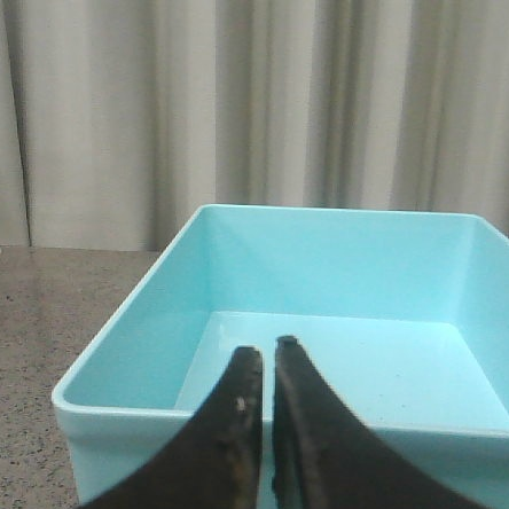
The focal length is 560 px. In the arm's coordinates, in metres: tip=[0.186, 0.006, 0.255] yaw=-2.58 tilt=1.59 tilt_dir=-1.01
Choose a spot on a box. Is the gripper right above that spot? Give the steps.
Box: at (359, 310)
Where the gripper would land: below the image
Gap right in the image ≈ 0.098 m
Gap up in the image ≈ 0.347 m
Image right, in the arm's axes = (cos(yaw), sin(yaw)) = (cos(-2.58), sin(-2.58)) = (-0.846, -0.533)
Image up, in the arm's axes = (-sin(yaw), cos(yaw)) = (0.533, -0.846)
Move = gap right × image right + gap up × image up = 0.098 × (-0.846, -0.533) + 0.347 × (0.533, -0.846) = (0.102, -0.346) m
New position = tip + move = (0.186, 0.006) + (0.102, -0.346) = (0.288, -0.340) m
Distance to move = √(0.102² + (-0.346)²) = 0.361 m
Lined up (within 0.02 m)? 0.361 ≥ 0.02, so no
